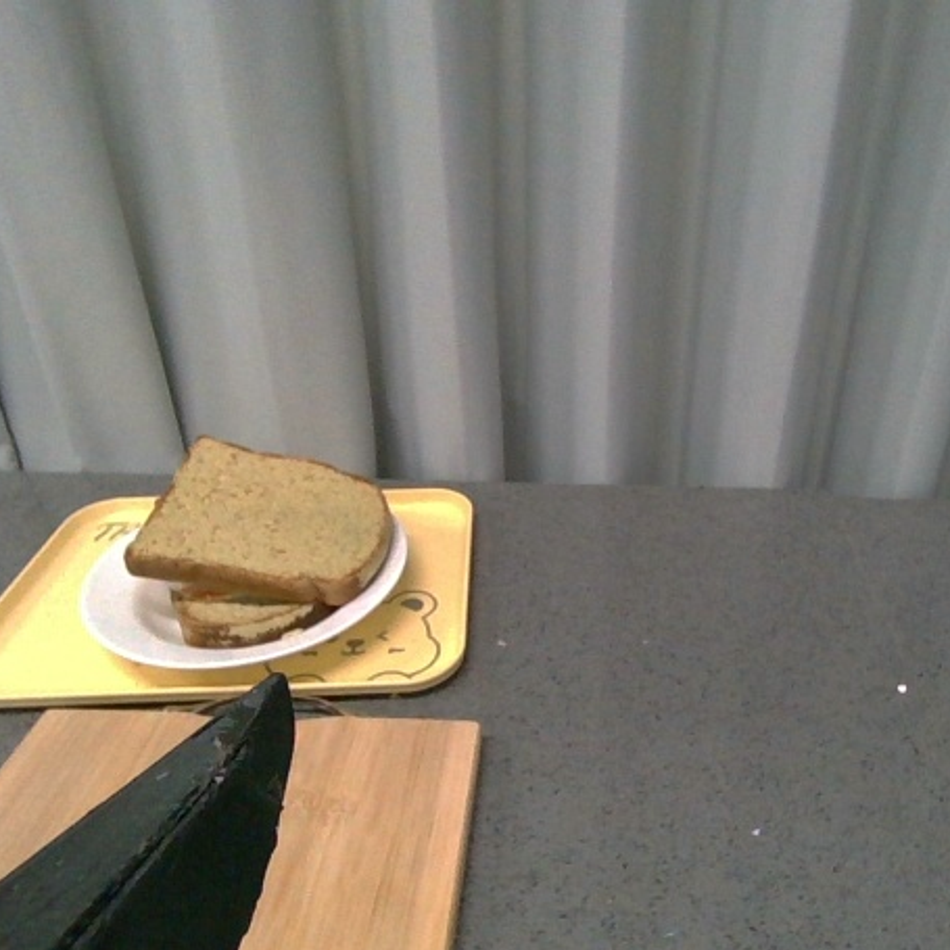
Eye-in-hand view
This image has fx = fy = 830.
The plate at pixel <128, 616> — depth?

50.7 cm.

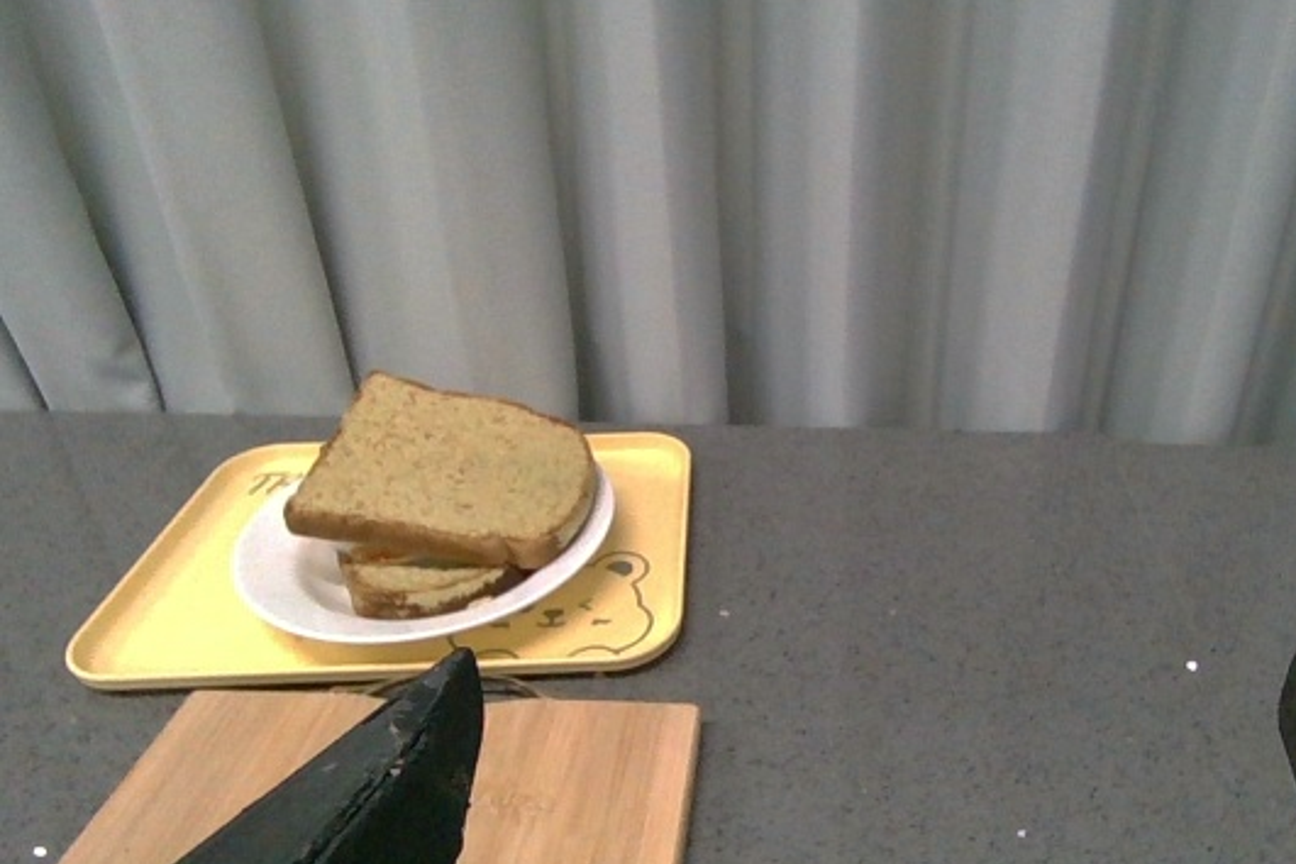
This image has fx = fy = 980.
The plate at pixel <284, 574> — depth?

51.3 cm.

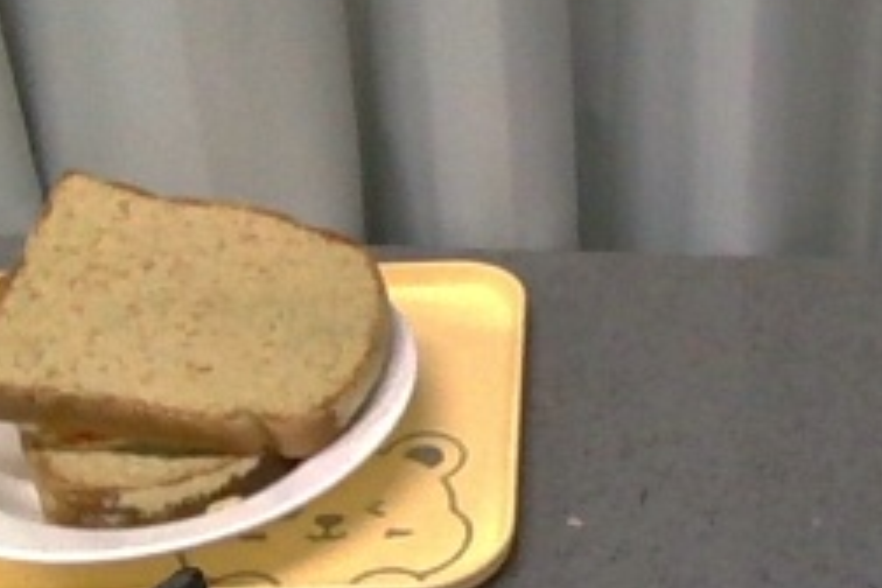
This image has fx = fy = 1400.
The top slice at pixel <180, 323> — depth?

50.9 cm.

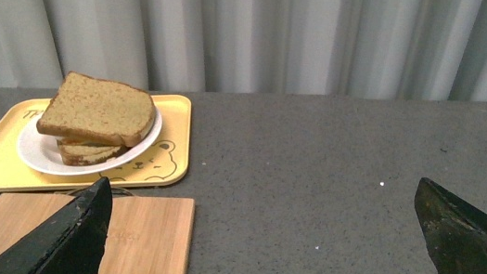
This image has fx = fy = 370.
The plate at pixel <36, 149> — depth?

51.3 cm.

